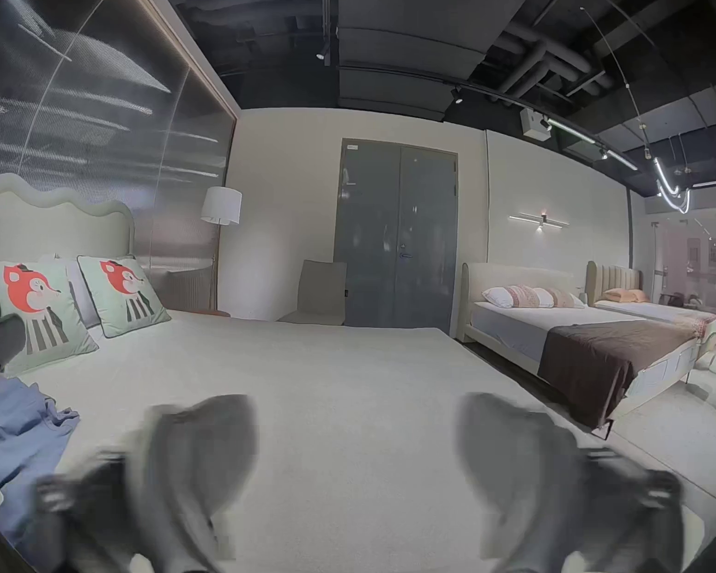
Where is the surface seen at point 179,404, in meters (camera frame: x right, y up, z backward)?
(-0.405, -0.270, -0.468)

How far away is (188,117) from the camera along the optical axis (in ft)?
5.70

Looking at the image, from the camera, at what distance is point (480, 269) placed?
2833 millimetres

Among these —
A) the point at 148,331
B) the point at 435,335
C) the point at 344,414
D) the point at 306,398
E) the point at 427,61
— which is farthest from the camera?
the point at 427,61

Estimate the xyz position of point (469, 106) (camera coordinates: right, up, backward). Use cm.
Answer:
(153.5, 247.0, -284.5)

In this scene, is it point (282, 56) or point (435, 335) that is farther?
point (282, 56)

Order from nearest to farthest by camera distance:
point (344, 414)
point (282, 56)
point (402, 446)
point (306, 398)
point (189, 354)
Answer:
point (402, 446)
point (344, 414)
point (306, 398)
point (189, 354)
point (282, 56)

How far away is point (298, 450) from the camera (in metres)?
0.41

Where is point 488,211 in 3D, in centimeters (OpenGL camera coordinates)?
(164.2, 93.7, -295.4)

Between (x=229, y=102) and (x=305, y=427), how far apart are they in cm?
334.3

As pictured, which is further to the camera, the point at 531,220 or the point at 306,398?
the point at 531,220

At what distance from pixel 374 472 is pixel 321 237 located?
2692 millimetres

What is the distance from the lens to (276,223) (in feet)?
9.27

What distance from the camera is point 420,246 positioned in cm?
296.5

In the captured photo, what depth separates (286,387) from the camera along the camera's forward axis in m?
0.64

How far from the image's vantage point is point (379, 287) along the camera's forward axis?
2977 millimetres

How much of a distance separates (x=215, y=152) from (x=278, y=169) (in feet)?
2.52

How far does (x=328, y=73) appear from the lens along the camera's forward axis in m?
2.69

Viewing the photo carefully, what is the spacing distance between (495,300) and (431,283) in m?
0.78

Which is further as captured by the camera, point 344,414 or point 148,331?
point 148,331

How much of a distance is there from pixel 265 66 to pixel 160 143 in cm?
224.5

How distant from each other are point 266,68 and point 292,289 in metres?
3.06

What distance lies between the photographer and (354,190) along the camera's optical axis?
9.401 ft
